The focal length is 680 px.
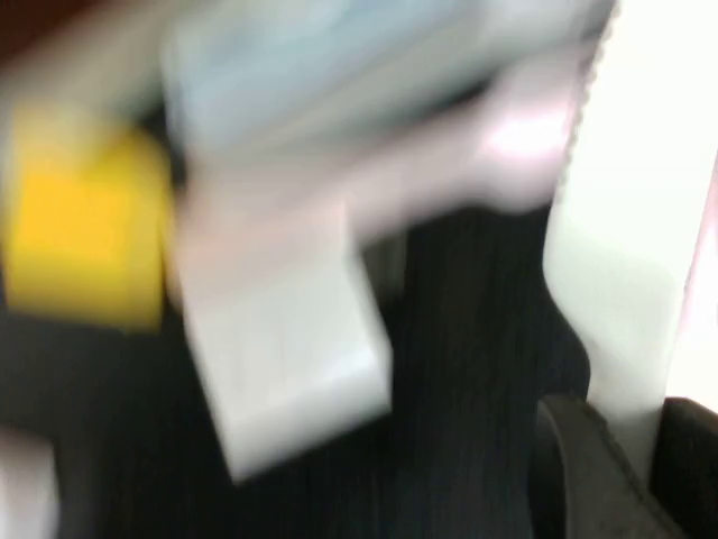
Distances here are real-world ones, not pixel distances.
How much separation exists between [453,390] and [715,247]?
0.305ft

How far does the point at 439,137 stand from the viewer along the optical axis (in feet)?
0.721

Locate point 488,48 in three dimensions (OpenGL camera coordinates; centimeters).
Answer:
(4.4, 7.5, -22.3)

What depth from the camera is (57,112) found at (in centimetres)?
22.6

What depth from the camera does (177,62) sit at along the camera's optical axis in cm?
22.8

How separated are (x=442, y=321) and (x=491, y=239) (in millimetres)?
31

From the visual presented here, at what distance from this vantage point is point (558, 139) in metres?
0.217

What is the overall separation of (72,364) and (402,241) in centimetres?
11.4

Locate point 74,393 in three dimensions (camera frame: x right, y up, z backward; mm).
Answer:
(-91, -37, -221)

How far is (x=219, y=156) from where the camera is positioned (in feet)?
0.727

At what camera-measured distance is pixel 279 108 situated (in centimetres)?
22.4

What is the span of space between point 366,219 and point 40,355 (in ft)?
0.377

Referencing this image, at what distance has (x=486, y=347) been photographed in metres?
0.216

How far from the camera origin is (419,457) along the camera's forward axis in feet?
0.701

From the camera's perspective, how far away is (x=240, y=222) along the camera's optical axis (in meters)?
0.214

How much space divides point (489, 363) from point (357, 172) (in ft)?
0.244

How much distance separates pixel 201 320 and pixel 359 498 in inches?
2.94

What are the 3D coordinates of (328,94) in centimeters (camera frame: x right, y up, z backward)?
(-0.9, 6.1, -22.4)
